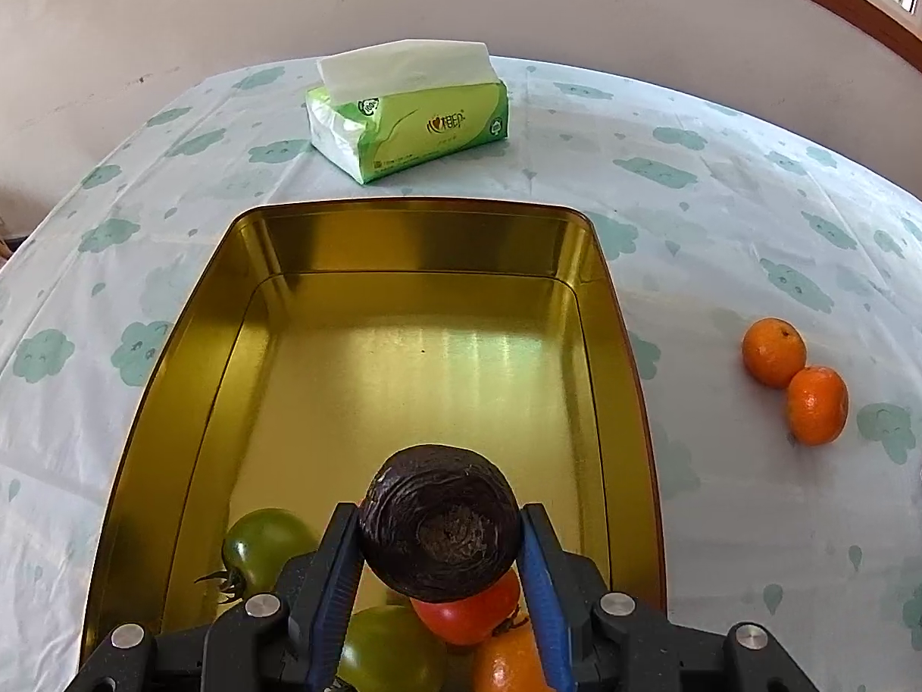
Operator: Given the dark brown round fruit located at (437, 512) and the green tissue pack located at (374, 133), return the one closer to the camera.
Robot: The dark brown round fruit.
Operator: Say the depth of the tray located at (340, 335). Answer in cm. A rough figure will do.
Robot: 22 cm.
Operator: To pick up the dark brown round fruit located at (437, 512), how wide is it across in cm? A rough figure will do.
Robot: 4 cm.
Operator: In three-dimensional space, how far apart are the dark brown round fruit located at (437, 512) and the green tissue pack located at (374, 133) in cm? A rough figure will do.
Robot: 27 cm.
